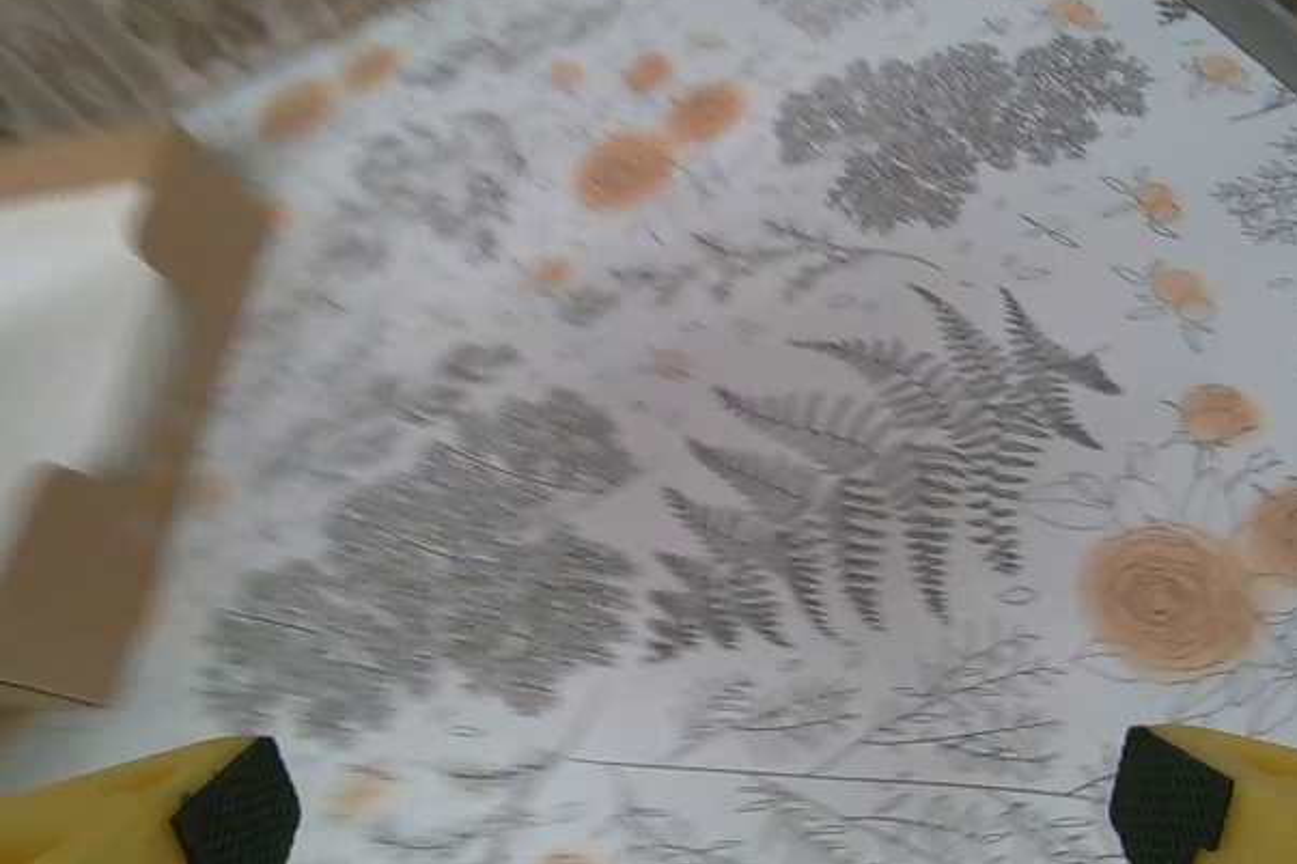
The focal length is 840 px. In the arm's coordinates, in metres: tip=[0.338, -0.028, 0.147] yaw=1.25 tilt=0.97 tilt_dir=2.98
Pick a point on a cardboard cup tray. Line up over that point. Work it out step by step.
Cardboard cup tray: pixel (132, 235)
Spot straight below the gripper: (826, 852)
Gap right in the picture ≈ -0.215 m
Gap up in the picture ≈ 0.196 m
Picture right, in the arm's axes = (cos(yaw), sin(yaw)) = (cos(1.25), sin(1.25)) = (0.315, 0.949)
Picture up, in the arm's axes = (-sin(yaw), cos(yaw)) = (-0.949, 0.315)
Move = gap right · picture right + gap up · picture up = -0.215 · (0.315, 0.949) + 0.196 · (-0.949, 0.315) = (-0.254, -0.142) m
New position = tip + move = (0.338, -0.028) + (-0.254, -0.142) = (0.084, -0.170) m
Length of the move = √((-0.254)² + (-0.142)²) = 0.291 m
Lined up before moving (within 0.02 m)? 0.291 ≥ 0.02, so no
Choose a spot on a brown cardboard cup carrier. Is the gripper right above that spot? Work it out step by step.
Brown cardboard cup carrier: pixel (78, 572)
Spot straight below the gripper: (826, 852)
Gap right in the picture ≈ -0.218 m
Gap up in the picture ≈ 0.083 m
Picture right, in the arm's axes = (cos(yaw), sin(yaw)) = (cos(1.25), sin(1.25)) = (0.315, 0.949)
Picture up, in the arm's axes = (-sin(yaw), cos(yaw)) = (-0.949, 0.315)
Move = gap right · picture right + gap up · picture up = -0.218 · (0.315, 0.949) + 0.083 · (-0.949, 0.315) = (-0.147, -0.181) m
New position = tip + move = (0.338, -0.028) + (-0.147, -0.181) = (0.191, -0.209) m
Length of the move = √((-0.147)² + (-0.181)²) = 0.233 m
Lined up (within 0.02 m)? 0.233 ≥ 0.02, so no
